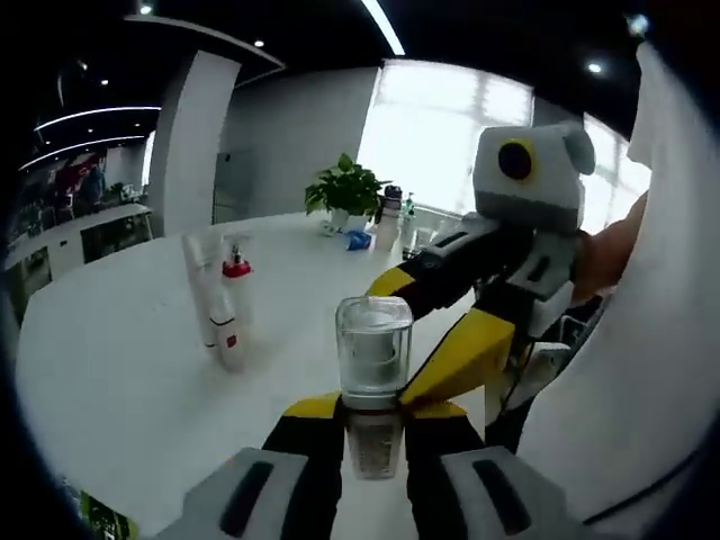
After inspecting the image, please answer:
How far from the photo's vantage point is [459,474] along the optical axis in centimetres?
4.5

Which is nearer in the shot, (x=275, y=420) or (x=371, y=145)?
(x=275, y=420)

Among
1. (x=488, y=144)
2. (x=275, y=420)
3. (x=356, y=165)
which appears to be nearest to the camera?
(x=488, y=144)

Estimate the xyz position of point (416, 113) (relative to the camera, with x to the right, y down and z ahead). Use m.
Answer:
(0.482, -1.801, 1.981)

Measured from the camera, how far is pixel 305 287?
0.537m

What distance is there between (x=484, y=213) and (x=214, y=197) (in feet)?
12.678

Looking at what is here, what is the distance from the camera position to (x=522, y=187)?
0.109 meters

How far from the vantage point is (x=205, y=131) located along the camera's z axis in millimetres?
1699

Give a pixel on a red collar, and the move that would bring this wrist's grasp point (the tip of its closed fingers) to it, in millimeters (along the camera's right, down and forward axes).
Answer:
(235,270), offset (-170, -69, 145)

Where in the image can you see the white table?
(111, 371)

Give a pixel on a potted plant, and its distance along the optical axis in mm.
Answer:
(344,192), 971 mm

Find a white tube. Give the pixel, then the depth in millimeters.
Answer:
(203,295), 229 millimeters

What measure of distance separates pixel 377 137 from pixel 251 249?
2.122 metres

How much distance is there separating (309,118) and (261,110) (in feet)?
2.809

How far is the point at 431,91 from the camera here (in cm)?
184.4

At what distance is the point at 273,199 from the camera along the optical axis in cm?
269.2

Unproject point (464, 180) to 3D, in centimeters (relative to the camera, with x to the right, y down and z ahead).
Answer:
(93.7, -105.0, 209.6)

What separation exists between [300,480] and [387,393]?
0.049 metres

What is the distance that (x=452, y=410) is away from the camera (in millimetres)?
84

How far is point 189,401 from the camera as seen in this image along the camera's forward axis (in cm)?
19.9

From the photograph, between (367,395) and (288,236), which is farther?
(288,236)
